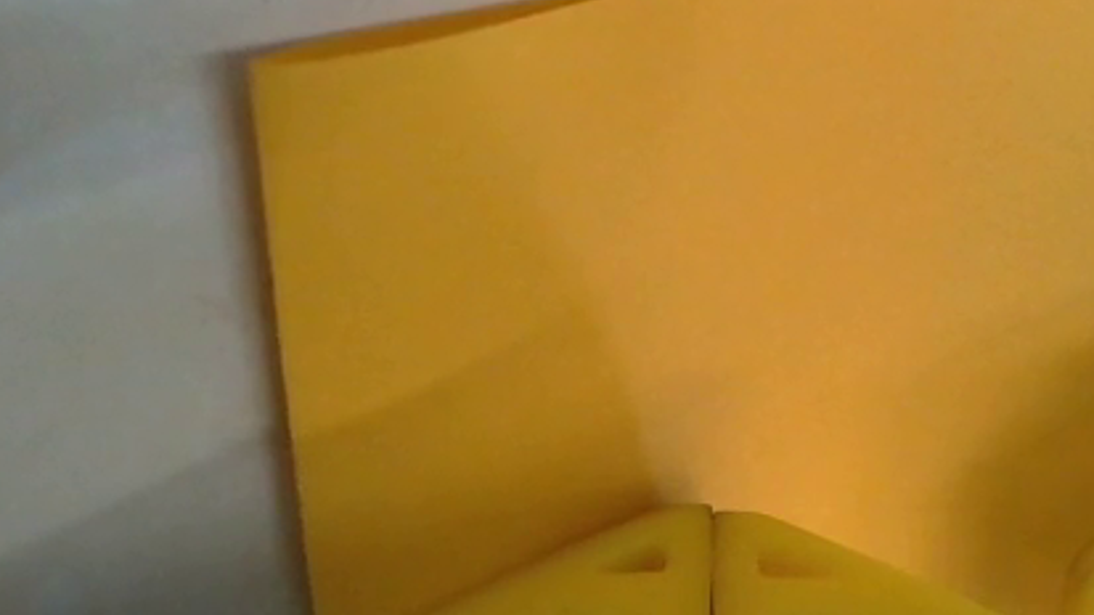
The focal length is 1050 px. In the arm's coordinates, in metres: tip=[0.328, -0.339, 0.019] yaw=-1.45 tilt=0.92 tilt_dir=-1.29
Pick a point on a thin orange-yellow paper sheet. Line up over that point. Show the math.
Thin orange-yellow paper sheet: pixel (769, 239)
Spot straight below the gripper: (672, 543)
Gap right in the image: about 0.008 m
Gap up in the image: about 0.028 m
Image right, in the arm's axes = (cos(yaw), sin(yaw)) = (cos(-1.45), sin(-1.45)) = (0.121, -0.993)
Image up, in the arm's axes = (-sin(yaw), cos(yaw)) = (0.993, 0.121)
Move = gap right * image right + gap up * image up = 0.008 * (0.121, -0.993) + 0.028 * (0.993, 0.121) = (0.029, -0.005) m
Goal = tip + move = (0.328, -0.339) + (0.029, -0.005) = (0.357, -0.344) m
Length of the move = sqrt(0.029^2 + (-0.005)^2) = 0.029 m
Lined up before the move (within 0.02 m)? 0.029 >= 0.02, so no
